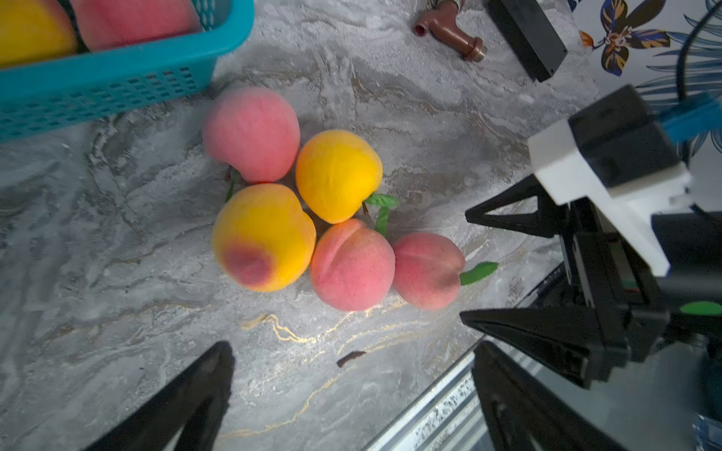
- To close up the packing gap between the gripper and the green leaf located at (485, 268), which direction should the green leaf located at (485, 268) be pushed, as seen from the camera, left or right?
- Left.
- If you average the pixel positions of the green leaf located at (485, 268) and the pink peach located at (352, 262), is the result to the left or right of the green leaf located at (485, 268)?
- Left.
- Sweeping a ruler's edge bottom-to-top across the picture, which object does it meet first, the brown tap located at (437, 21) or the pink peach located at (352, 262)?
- The pink peach.
